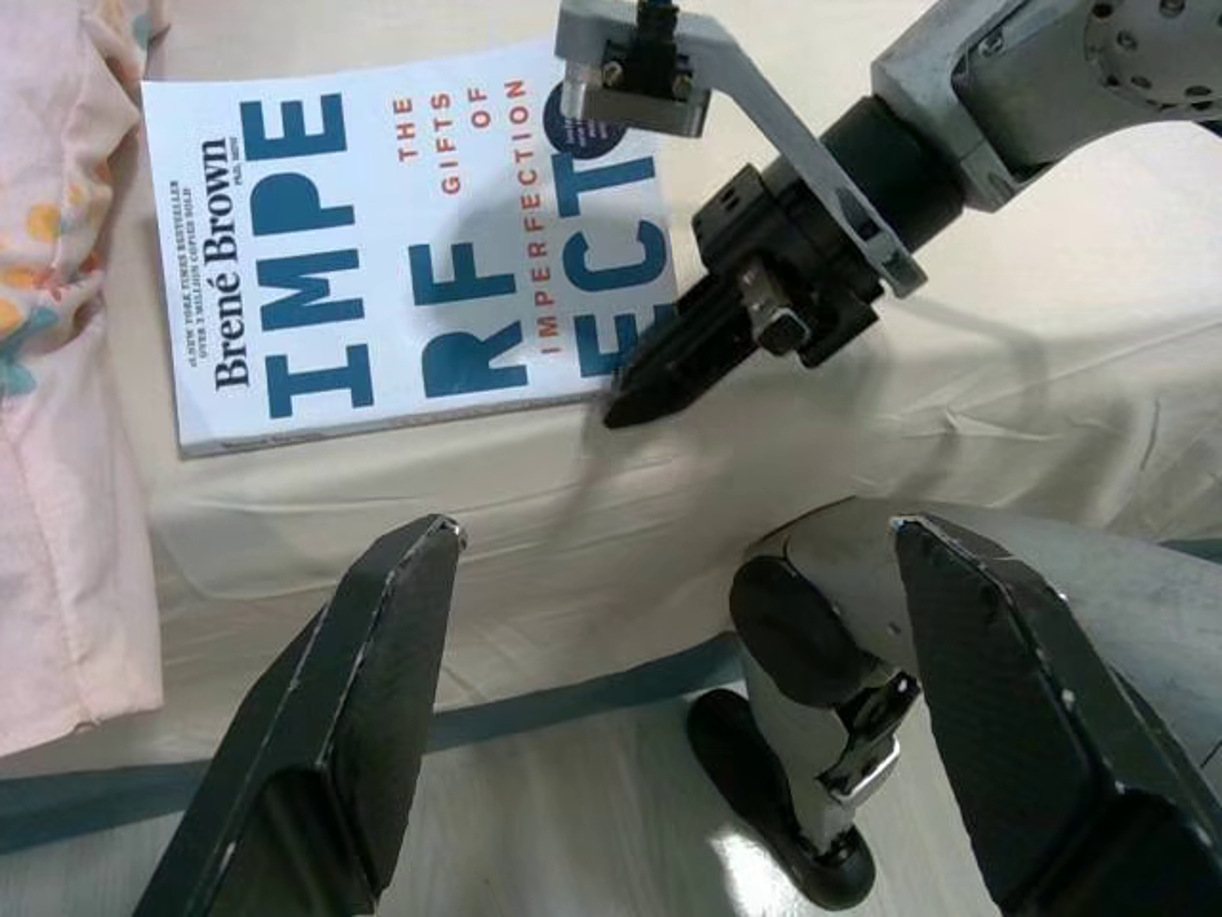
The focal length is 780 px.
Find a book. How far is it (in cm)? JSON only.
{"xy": [401, 243], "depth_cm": 32.3}
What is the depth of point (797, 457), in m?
0.344
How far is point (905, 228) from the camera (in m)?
0.252
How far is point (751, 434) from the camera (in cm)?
33.2
